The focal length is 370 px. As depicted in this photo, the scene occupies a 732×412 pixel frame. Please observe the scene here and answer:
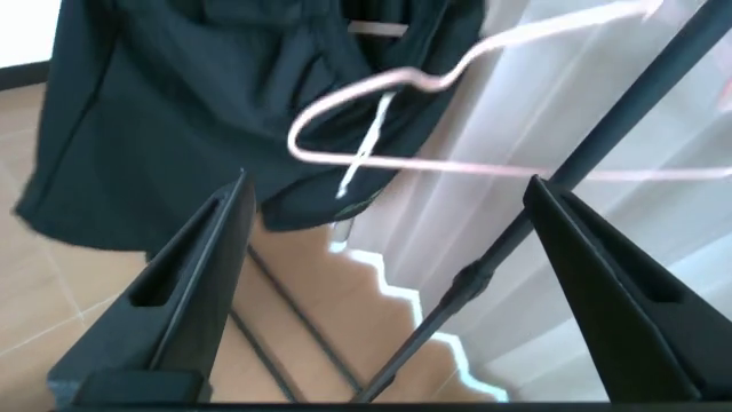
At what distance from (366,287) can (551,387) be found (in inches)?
25.56

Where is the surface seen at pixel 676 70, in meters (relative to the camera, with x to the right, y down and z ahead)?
(0.192, -0.084, 0.222)

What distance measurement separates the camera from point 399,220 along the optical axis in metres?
1.190

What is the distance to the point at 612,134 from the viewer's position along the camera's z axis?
260 millimetres

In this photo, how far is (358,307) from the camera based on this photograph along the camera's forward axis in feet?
4.210

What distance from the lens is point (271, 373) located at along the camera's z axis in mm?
1069

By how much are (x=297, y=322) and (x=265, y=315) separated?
10.6cm

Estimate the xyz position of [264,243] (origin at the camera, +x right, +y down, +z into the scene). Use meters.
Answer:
(-0.370, 0.136, 1.351)

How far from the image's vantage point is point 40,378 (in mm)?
882

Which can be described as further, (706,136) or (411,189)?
(411,189)

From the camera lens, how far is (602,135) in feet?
0.868

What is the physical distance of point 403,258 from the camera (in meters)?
1.219

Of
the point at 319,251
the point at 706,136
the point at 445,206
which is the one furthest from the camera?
the point at 319,251

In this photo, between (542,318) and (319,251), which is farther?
(319,251)

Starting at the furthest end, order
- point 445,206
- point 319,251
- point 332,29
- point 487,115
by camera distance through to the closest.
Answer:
point 319,251 > point 445,206 > point 487,115 > point 332,29

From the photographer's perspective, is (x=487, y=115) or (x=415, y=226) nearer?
(x=487, y=115)

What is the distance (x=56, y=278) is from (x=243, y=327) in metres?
0.545

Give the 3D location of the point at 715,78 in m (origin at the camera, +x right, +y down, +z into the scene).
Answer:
(0.485, -0.177, 0.497)

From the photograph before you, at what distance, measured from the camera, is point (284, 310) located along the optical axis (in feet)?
3.950

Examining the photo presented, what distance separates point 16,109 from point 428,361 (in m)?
1.754

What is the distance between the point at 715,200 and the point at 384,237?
880mm

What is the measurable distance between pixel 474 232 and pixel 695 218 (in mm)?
459

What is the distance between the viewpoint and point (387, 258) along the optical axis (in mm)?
1314
